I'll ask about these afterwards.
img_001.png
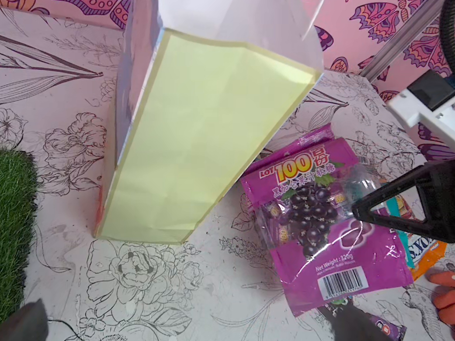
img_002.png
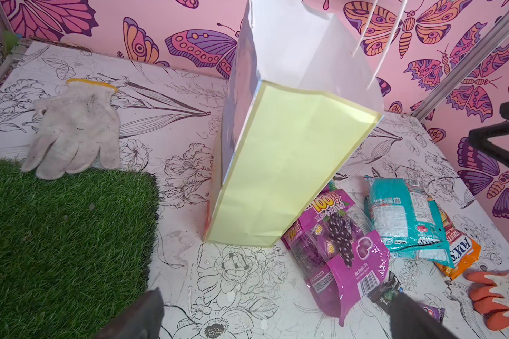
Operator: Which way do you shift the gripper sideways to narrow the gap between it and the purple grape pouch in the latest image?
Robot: right
